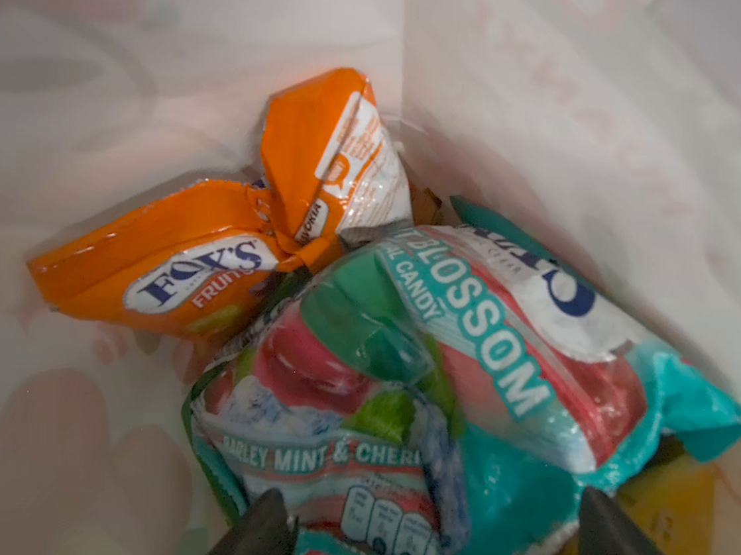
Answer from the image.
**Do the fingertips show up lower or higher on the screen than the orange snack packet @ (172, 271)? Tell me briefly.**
In the camera image, the fingertips appear lower than the orange snack packet @ (172, 271).

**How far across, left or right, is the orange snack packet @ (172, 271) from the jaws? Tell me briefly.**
From here, 3.0 in left.

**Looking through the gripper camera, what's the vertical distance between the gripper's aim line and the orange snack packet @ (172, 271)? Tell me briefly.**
Around 1.0 in up, I think.

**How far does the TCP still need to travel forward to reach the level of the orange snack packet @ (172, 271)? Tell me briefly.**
Roughly 2.0 in.

